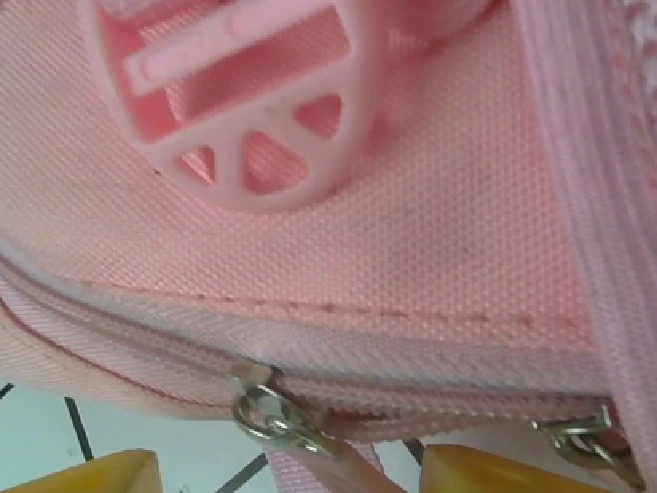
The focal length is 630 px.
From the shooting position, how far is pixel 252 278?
74mm

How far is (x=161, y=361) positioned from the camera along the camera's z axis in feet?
0.279

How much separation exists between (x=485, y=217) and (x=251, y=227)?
0.027 metres

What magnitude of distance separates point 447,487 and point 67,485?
48mm

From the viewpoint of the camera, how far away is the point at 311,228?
73 millimetres

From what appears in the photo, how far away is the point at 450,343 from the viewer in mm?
68

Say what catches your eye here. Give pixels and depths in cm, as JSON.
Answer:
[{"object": "pink buckle", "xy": [238, 67], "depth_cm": 6.6}, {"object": "bag", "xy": [246, 259], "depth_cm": 7.5}]

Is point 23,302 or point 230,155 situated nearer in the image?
point 230,155

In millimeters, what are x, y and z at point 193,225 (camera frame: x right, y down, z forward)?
(-17, -3, 77)

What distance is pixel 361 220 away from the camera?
7.1cm

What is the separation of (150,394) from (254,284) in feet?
0.096

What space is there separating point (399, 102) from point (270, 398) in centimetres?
3.9

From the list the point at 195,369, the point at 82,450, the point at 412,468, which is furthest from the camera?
the point at 82,450

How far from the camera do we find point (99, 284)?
79mm

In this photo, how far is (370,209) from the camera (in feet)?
0.233

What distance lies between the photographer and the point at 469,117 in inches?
2.74

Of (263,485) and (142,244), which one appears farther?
(263,485)

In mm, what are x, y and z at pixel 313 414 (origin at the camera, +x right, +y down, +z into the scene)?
(-2, 22, 82)
